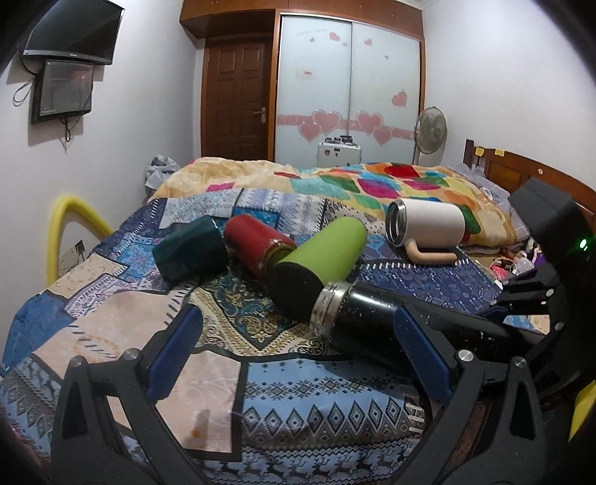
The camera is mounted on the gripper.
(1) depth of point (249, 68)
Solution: Around 210.3 cm
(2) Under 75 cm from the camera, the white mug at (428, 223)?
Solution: Yes
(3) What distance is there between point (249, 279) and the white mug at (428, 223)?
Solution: Around 28.0 cm
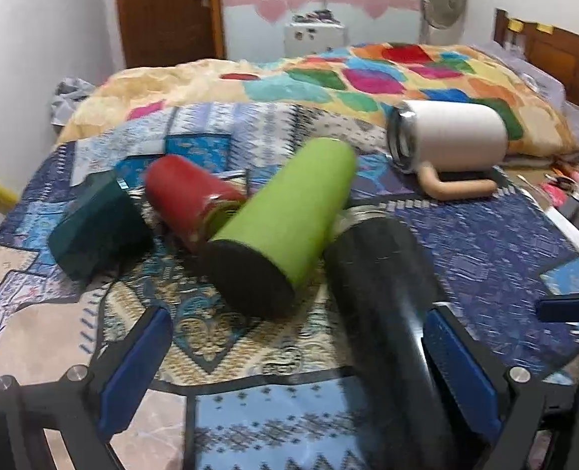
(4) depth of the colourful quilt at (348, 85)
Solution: Around 67.9 cm
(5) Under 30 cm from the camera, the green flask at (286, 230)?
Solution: Yes
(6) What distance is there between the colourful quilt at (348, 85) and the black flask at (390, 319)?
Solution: Around 68.9 cm
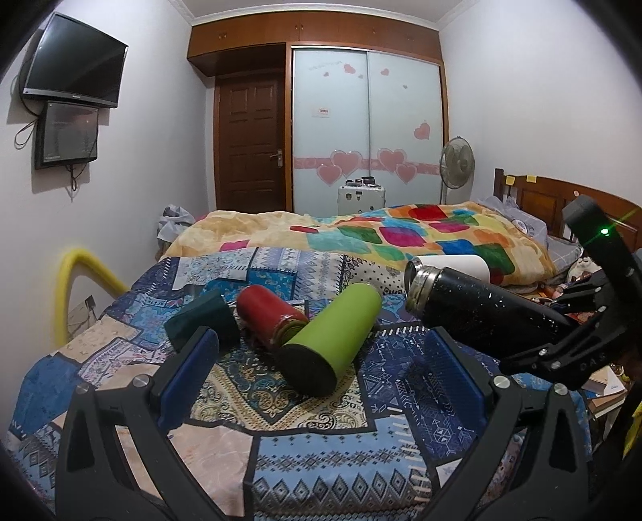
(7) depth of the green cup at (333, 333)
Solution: Around 23.1 cm
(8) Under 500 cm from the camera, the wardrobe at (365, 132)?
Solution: Yes
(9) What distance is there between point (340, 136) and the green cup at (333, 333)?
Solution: Around 211.0 cm
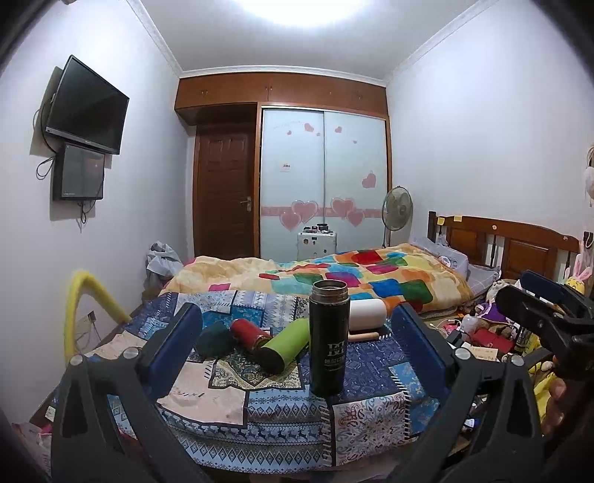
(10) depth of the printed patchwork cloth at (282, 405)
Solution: Around 29.5 cm
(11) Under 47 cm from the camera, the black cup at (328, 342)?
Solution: Yes
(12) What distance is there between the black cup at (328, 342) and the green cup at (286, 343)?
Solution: Around 14.2 cm
